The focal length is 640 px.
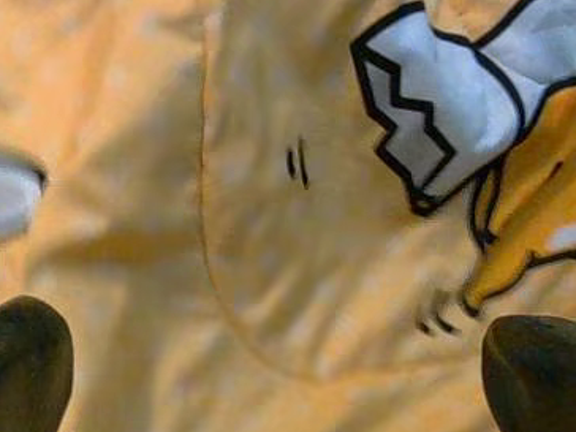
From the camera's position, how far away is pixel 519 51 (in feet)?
0.981

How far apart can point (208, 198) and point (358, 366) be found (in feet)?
0.296

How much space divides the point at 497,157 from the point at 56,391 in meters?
0.246

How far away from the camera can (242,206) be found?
24.1cm

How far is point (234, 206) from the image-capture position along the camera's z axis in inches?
9.41

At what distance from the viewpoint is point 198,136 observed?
22.9 cm

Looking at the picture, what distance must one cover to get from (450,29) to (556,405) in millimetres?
234

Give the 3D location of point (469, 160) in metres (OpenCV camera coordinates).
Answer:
(0.079, -0.023, 0.292)

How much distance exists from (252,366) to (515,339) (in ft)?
0.518

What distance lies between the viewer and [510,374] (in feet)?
0.320

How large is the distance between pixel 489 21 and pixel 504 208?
0.082m

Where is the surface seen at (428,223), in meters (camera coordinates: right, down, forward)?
(0.062, 0.005, 0.296)

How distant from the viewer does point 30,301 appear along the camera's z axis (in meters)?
0.097

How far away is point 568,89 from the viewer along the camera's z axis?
0.989 ft

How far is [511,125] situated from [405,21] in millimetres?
68

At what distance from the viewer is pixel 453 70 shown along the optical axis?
0.284m

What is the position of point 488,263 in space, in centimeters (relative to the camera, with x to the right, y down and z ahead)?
(8.9, 2.2, 29.6)

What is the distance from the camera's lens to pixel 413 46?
0.890ft
